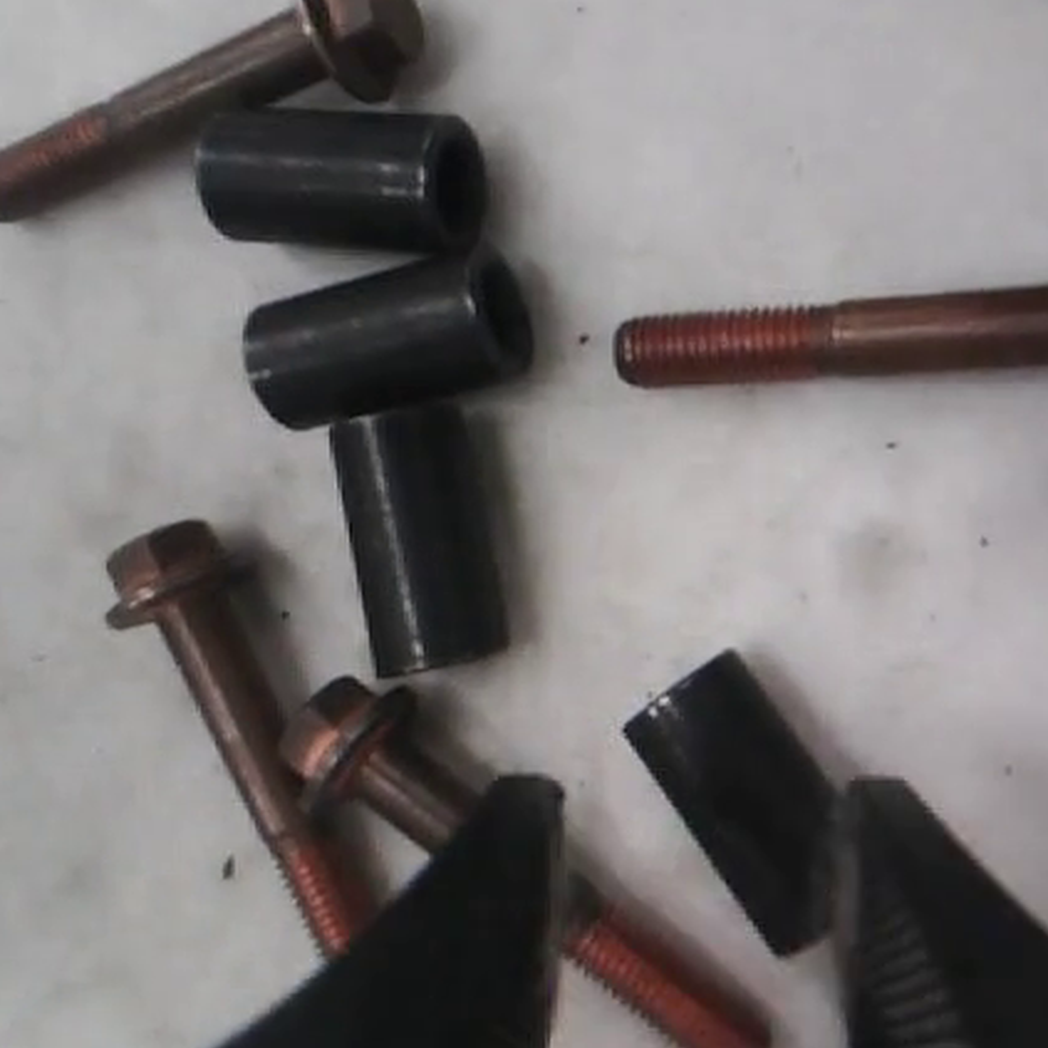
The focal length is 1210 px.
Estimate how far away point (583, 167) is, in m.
0.166
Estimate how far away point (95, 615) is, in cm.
18.5
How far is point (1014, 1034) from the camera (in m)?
0.074
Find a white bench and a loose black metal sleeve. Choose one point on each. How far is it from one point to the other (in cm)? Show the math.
White bench: at (1029, 630), depth ≈ 15.3 cm
Loose black metal sleeve: at (737, 794), depth ≈ 14.7 cm
Difference in the image plane ≈ 4.2 cm
Depth difference = 15.3 - 14.7 = 0.6 cm
Distance = sqrt(difference in the image plane^2 + depth difference^2) = sqrt(4.2^2 + 0.6^2) = 4.2 cm
